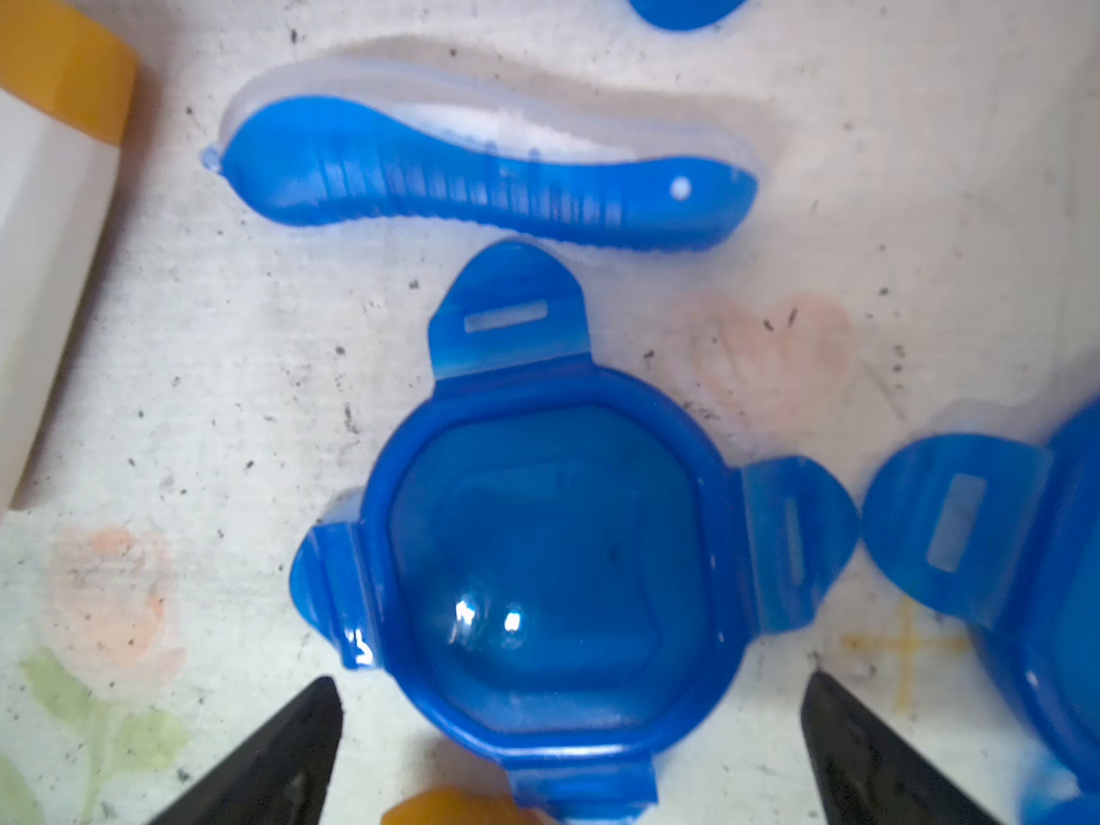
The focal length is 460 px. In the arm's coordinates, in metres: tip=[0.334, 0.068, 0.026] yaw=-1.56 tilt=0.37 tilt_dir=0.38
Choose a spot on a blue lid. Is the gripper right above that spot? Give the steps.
Blue lid: at (555, 565)
Where the gripper would land: (577, 663)
Error right in the image ≈ -0.006 m
Error up in the image ≈ 0.021 m
Image right, in the arm's axes = (cos(yaw), sin(yaw)) = (cos(-1.56), sin(-1.56)) = (0.011, -1.000)
Image up, in the arm's axes = (-sin(yaw), cos(yaw)) = (1.000, 0.011)
Move = error right · image right + error up · image up = -0.006 · (0.011, -1.000) + 0.021 · (1.000, 0.011) = (0.021, 0.006) m
Target = tip + move = (0.334, 0.068) + (0.021, 0.006) = (0.355, 0.074) m
Distance to move = √(0.021² + 0.006²) = 0.022 m
Lined up (within 0.02 m)? 0.022 ≥ 0.02, so no
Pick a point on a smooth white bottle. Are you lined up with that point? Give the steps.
Smooth white bottle: at (28, 73)
Where the gripper would land: (577, 663)
Error right in the image ≈ -0.107 m
Error up in the image ≈ 0.115 m
Image right, in the arm's axes = (cos(yaw), sin(yaw)) = (cos(-1.56), sin(-1.56)) = (0.011, -1.000)
Image up, in the arm's axes = (-sin(yaw), cos(yaw)) = (1.000, 0.011)
Move = error right · image right + error up · image up = -0.107 · (0.011, -1.000) + 0.115 · (1.000, 0.011) = (0.114, 0.108) m
Target = tip + move = (0.334, 0.068) + (0.114, 0.108) = (0.448, 0.176) m
Distance to move = √(0.114² + 0.108²) = 0.157 m
Lined up (within 0.02 m)? 0.157 ≥ 0.02, so no
